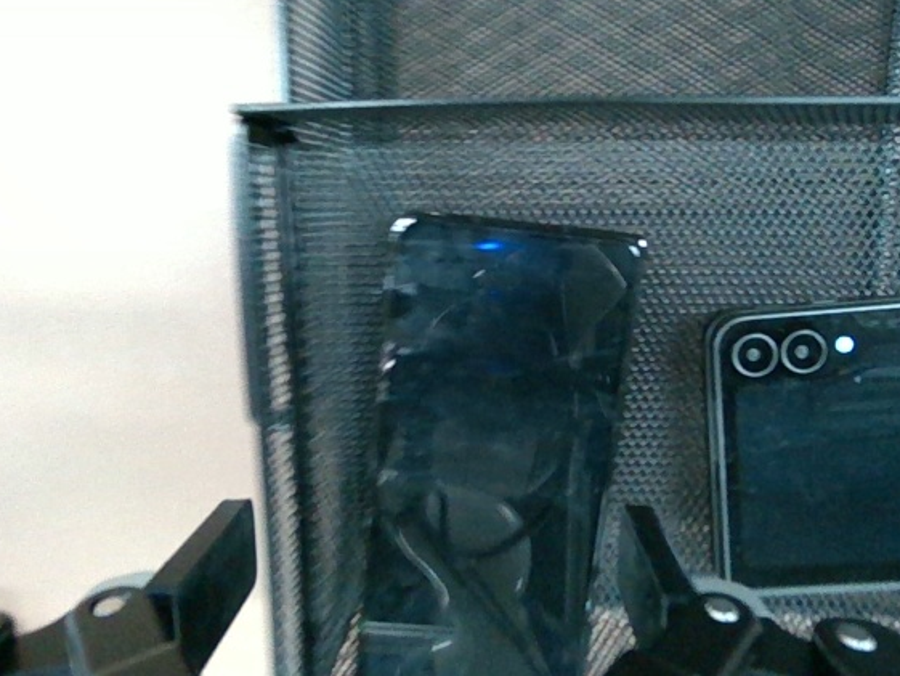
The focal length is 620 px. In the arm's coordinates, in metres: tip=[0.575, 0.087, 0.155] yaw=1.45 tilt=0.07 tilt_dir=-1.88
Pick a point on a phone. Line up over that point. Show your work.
Phone: at (844, 407)
Going straight down, the gripper lands at: (452, 483)
Offset right in the image ≈ 0.110 m
Offset up in the image ≈ 0.026 m
Image right, in the arm's axes = (cos(yaw), sin(yaw)) = (cos(1.45), sin(1.45)) = (0.121, 0.993)
Image up, in the arm's axes = (-sin(yaw), cos(yaw)) = (-0.993, 0.121)
Move = offset right × image right + offset up × image up = 0.110 × (0.121, 0.993) + 0.026 × (-0.993, 0.121) = (-0.013, 0.112) m
Target = tip + move = (0.575, 0.087) + (-0.013, 0.112) = (0.562, 0.199) m
Distance to move = √((-0.013)² + 0.112²) = 0.113 m
Lined up before moving (within 0.02 m)? 0.113 ≥ 0.02, so no
